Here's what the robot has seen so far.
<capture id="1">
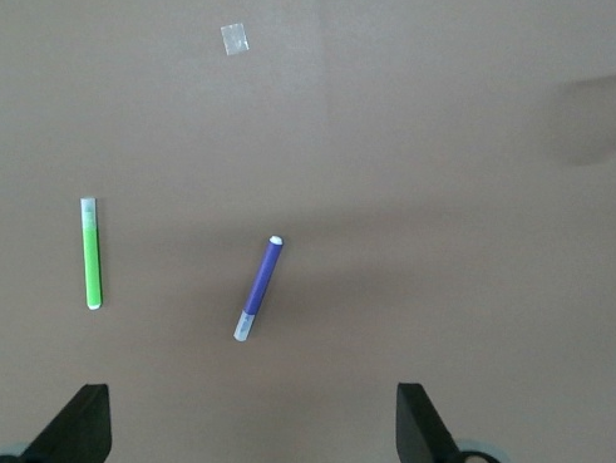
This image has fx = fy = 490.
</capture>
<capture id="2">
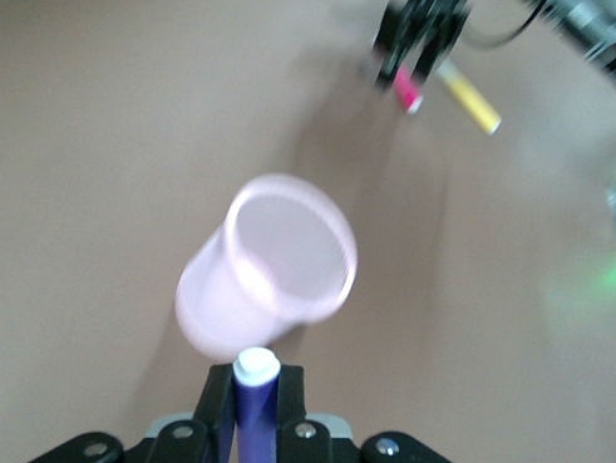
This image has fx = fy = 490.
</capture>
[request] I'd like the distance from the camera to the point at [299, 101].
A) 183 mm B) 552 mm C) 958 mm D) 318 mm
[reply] B) 552 mm
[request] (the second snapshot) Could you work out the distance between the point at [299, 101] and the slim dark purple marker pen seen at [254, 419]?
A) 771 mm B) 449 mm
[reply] B) 449 mm
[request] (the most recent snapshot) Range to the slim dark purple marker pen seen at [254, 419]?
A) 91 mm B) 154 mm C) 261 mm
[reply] B) 154 mm
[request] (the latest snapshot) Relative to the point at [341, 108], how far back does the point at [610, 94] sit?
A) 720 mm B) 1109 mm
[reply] A) 720 mm
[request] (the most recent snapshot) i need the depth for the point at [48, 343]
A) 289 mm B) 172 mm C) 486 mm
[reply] A) 289 mm
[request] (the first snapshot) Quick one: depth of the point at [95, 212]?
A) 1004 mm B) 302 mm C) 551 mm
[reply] C) 551 mm
